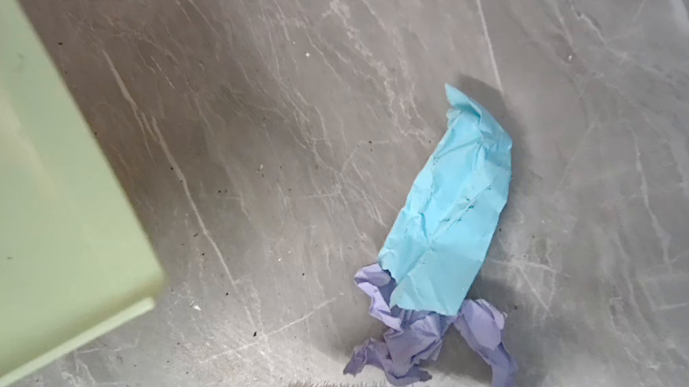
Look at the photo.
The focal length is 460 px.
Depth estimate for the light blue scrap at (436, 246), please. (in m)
0.194 metres
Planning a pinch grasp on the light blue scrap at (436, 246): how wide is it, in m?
0.039 metres
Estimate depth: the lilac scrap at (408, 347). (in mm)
199 millimetres
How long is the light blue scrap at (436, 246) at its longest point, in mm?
84 millimetres
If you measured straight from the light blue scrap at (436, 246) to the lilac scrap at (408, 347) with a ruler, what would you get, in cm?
4.2 centimetres
